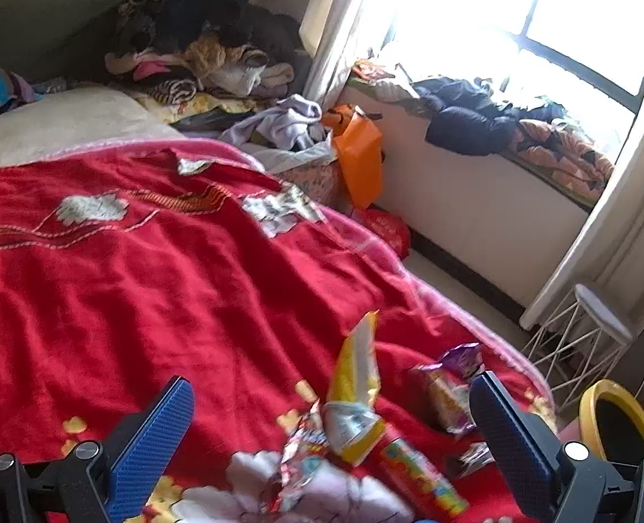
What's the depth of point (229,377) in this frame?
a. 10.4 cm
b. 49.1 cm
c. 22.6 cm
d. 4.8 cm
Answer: c
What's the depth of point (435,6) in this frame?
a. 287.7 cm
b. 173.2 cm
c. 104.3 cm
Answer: b
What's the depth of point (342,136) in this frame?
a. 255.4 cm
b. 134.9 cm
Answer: b
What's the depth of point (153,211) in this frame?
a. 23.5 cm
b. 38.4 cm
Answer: b
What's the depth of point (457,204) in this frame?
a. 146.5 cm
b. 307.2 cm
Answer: a
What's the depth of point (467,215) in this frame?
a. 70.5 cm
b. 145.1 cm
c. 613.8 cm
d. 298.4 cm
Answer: b
